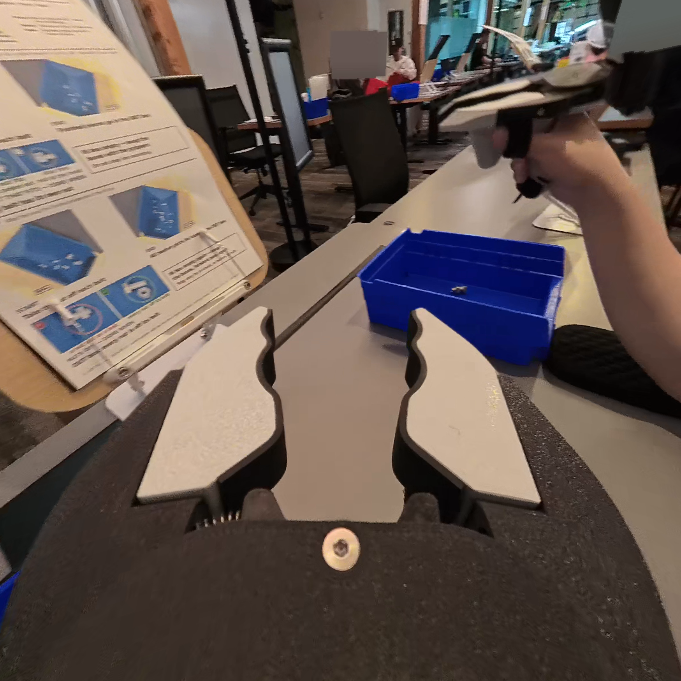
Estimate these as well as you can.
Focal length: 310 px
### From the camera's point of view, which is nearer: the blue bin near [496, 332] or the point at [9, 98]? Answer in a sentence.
I'd say the point at [9, 98].

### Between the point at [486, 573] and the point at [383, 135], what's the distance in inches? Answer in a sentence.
I get 69.1 in.

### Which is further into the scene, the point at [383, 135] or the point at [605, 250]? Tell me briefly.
Looks like the point at [383, 135].

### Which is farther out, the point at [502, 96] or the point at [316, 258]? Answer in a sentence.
The farther one is the point at [316, 258].

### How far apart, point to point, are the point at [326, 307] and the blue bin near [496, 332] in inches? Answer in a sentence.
I'd say 12.6 in.

